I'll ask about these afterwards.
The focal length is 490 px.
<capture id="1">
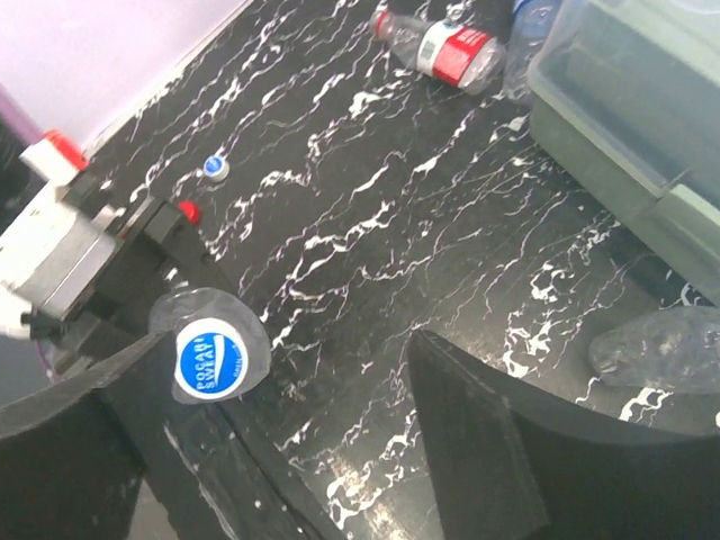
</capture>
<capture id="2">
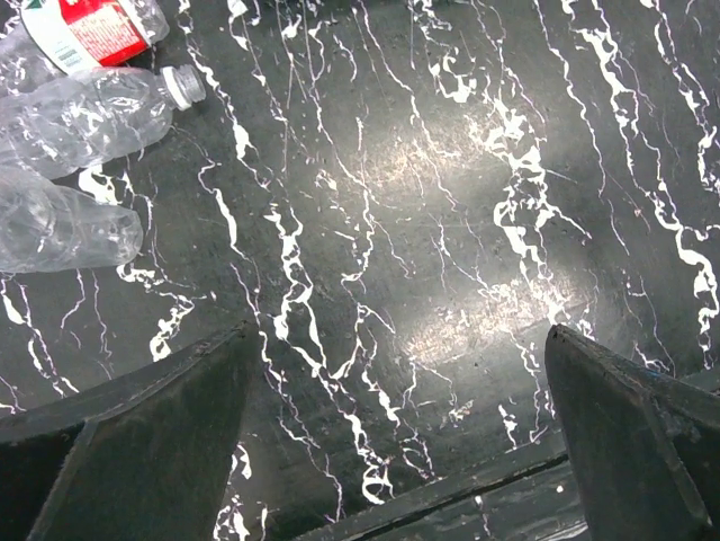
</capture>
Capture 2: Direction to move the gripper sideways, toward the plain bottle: left.
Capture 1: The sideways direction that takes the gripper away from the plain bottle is left.
